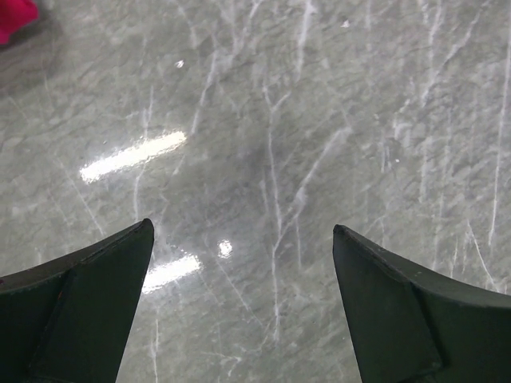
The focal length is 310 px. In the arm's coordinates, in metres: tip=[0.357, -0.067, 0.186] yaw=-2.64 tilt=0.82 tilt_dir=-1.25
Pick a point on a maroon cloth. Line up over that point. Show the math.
Maroon cloth: pixel (17, 13)
Spot straight below the gripper: (217, 197)
Error right in the image ≈ -0.152 m
Error up in the image ≈ 0.143 m
Image right, in the arm's axes = (cos(yaw), sin(yaw)) = (cos(-2.64), sin(-2.64)) = (-0.877, -0.481)
Image up, in the arm's axes = (-sin(yaw), cos(yaw)) = (0.481, -0.877)
Move = error right * image right + error up * image up = -0.152 * (-0.877, -0.481) + 0.143 * (0.481, -0.877) = (0.202, -0.052) m
Goal = tip + move = (0.357, -0.067) + (0.202, -0.052) = (0.559, -0.119) m
Distance to move = sqrt(0.202^2 + (-0.052)^2) = 0.209 m
Already lined up (within 0.02 m)? 0.209 >= 0.02, so no
